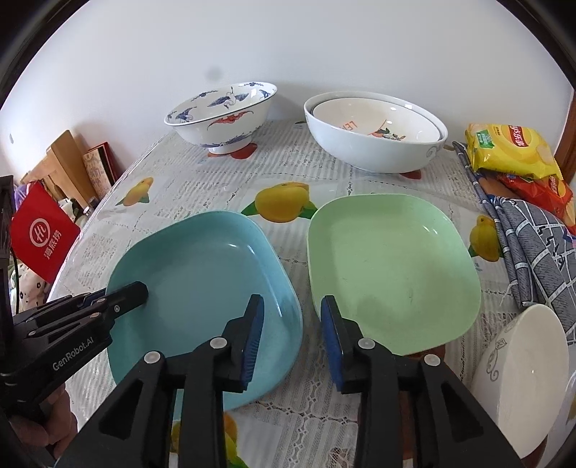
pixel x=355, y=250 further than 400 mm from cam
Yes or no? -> No
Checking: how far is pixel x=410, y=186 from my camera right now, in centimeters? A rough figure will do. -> 24
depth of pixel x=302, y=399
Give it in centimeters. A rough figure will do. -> 13
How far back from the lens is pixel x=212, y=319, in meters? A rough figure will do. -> 0.15
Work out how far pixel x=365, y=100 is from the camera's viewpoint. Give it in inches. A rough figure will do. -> 12
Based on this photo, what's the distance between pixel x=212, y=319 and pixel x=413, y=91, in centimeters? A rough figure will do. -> 45
